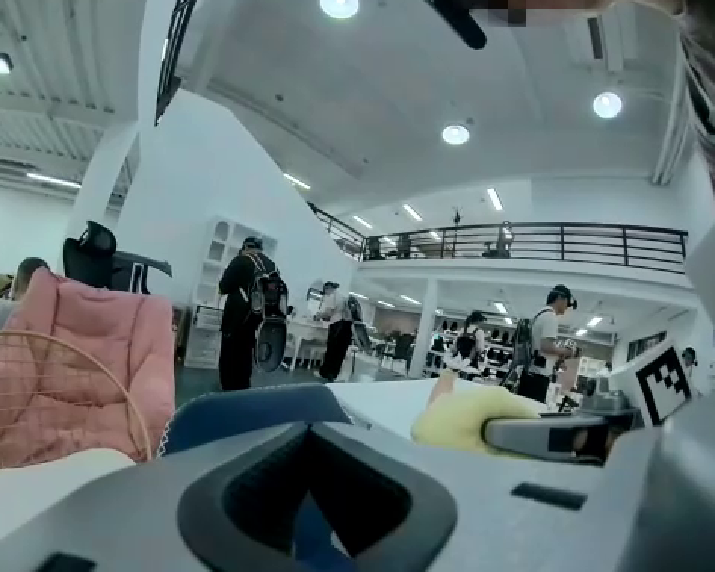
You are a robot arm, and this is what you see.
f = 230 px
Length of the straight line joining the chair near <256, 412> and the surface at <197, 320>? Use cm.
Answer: about 223 centimetres
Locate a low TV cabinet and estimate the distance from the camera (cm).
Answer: This image doesn't seem to have a low TV cabinet in it.
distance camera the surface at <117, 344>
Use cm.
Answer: about 57 centimetres
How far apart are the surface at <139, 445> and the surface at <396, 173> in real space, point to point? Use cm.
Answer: about 821 centimetres
